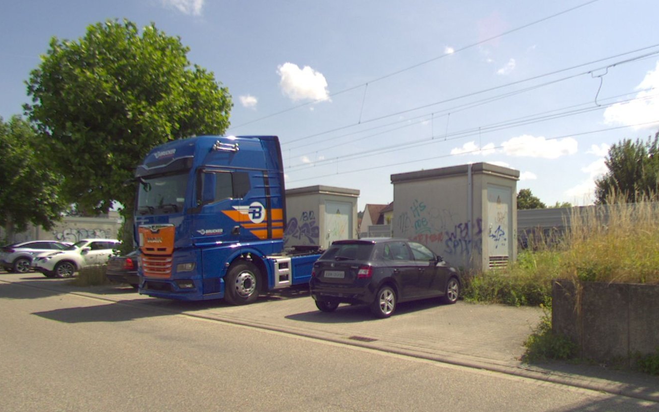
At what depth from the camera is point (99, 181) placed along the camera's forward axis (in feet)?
52.3

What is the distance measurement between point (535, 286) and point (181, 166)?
804cm

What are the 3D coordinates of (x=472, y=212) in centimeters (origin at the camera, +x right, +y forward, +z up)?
(358, 1206, -16)

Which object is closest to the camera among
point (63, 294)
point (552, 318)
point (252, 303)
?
point (552, 318)

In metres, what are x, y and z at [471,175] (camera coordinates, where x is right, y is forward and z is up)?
(3.57, 12.11, 0.75)

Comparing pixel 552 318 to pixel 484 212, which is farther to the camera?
pixel 484 212

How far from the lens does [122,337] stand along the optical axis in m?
16.0

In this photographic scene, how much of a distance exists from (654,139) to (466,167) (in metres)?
22.9

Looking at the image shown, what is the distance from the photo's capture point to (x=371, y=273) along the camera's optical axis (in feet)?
28.7

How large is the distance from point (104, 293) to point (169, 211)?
5.43 meters

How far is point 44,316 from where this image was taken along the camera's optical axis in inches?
403

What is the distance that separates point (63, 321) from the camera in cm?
956

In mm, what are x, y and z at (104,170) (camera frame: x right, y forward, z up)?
(-6916, 16165, 1054)

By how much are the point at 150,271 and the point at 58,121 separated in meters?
7.53

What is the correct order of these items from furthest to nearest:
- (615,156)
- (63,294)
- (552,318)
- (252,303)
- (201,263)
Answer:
(615,156) → (63,294) → (252,303) → (201,263) → (552,318)

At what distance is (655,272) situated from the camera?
504cm

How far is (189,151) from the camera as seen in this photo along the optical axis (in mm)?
10674

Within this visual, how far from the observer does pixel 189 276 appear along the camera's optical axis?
1037 cm

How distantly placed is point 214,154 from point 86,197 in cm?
761

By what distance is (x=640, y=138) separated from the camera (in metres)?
27.1

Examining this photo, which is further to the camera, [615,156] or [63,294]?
[615,156]

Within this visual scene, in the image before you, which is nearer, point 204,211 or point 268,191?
point 204,211

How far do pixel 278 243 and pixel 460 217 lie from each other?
4.63m
